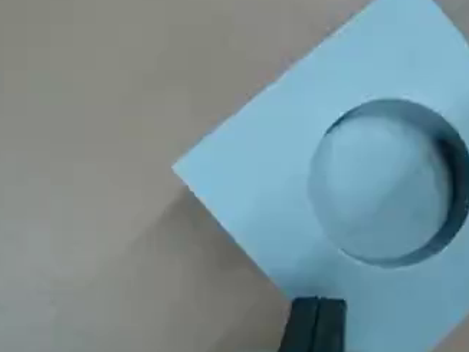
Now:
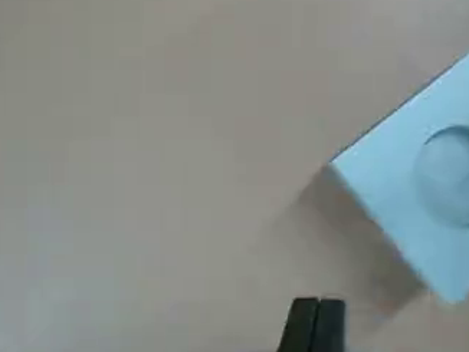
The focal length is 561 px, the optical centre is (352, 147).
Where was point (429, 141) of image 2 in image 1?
[334, 129]
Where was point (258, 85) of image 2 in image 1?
[93, 54]
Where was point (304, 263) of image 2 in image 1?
[175, 316]
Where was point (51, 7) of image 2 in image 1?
out of view
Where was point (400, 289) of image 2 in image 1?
hidden
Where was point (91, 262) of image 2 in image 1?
out of view
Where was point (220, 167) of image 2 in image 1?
[40, 179]
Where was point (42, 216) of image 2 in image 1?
out of view
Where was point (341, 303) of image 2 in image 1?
on the gripper
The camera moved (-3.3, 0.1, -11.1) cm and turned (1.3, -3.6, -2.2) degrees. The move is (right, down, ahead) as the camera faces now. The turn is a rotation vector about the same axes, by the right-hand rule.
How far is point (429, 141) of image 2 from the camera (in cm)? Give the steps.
In image 1: (334, 129)
Lens distortion: small
Without the rotation = (334, 129) rotated by (-1.3, 3.6, 2.2) degrees = (370, 142)
Disparity in x = 370 - 429 = -59 px
Pixels from centre = 370 - 352 = 18 px
Depth = (focal length × move right - pixels from centre × move ahead) / disparity = (561 × (-3.3) - 18 × (-11.1)) / (-59) = (-1851.3 - (-199.8)) / (-59) = -1651.5 / (-59) = 28.0 cm
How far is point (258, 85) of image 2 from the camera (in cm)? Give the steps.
In image 1: (93, 54)
Lens distortion: small
Without the rotation = (93, 54) rotated by (-1.3, 3.6, 2.2) degrees = (139, 60)
Disparity in x = 139 - 258 = -119 px
Pixels from centre = 139 - 352 = -213 px
Depth = (focal length × move right - pixels from centre × move ahead) / disparity = (561 × (-3.3) - (-213) × (-11.1)) / (-119) = (-1851.3 - 2364.3) / (-119) = -4215.6 / (-119) = 35.4 cm
